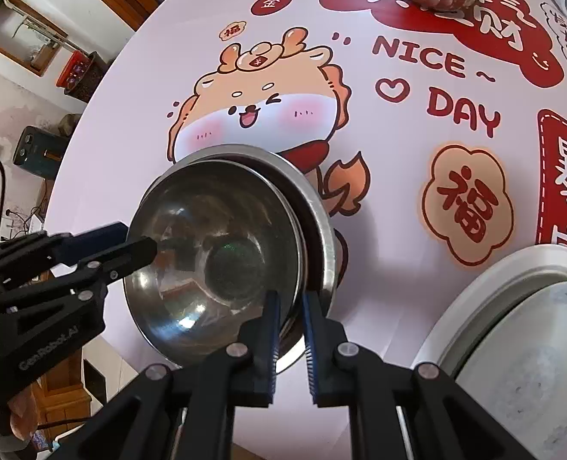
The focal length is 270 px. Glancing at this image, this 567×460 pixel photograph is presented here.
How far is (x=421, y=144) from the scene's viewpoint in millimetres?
174

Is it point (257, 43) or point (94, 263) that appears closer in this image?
point (94, 263)

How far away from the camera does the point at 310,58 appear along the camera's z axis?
0.215 meters

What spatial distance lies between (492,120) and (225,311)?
10.29 inches

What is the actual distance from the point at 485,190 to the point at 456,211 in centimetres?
3.3

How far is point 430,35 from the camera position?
183 mm

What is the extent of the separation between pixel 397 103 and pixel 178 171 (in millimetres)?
175

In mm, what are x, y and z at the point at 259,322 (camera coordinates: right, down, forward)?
(-9, 36, 97)

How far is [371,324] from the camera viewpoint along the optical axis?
166mm

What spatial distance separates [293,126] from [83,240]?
18.1 cm

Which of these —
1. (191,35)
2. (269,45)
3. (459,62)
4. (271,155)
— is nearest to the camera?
(271,155)

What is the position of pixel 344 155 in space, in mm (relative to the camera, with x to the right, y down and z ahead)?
(46, -56, 190)

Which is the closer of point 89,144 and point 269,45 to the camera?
point 269,45

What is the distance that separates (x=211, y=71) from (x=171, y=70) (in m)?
0.076

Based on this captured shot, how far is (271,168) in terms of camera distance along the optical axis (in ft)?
0.479

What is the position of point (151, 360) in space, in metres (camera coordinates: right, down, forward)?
(-0.132, 0.130, 0.213)

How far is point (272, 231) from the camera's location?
14.0 cm

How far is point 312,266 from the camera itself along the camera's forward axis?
131 mm

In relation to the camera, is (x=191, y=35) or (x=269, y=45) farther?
(x=191, y=35)

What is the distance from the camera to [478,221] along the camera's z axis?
6.02 inches

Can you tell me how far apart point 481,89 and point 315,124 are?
0.163 meters

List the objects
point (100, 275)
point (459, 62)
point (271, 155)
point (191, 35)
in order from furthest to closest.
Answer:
point (191, 35) → point (459, 62) → point (271, 155) → point (100, 275)

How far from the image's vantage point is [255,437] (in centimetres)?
17.3
